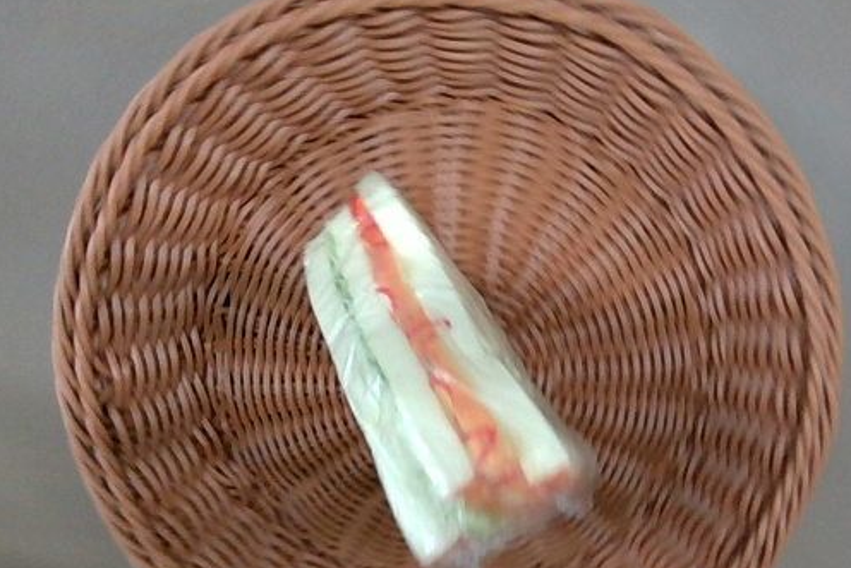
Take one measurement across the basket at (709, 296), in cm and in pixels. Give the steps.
Real span ≈ 28.9 cm
Edge pixels: (122, 548), (770, 125)
Apparent span = sqrt((770 - 122)^2 + (548 - 125)^2) = 774 px
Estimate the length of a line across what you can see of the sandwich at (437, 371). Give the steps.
Real span ≈ 5.2 cm
Edge pixels: (361, 427), (498, 327)
Apparent span = sqrt((498 - 361)^2 + (427 - 327)^2) = 170 px
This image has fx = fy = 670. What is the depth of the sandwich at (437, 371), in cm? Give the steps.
Distance from the camera = focal length * real span / apparent span = 670 * 5.2 / 170 = 20.5 cm
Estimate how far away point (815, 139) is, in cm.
27.7
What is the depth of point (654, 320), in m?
0.28
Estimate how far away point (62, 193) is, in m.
0.28
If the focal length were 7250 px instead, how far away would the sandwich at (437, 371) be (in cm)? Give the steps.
Distance from the camera = focal length * real span / apparent span = 7250 * 5.2 / 170 = 221.8 cm
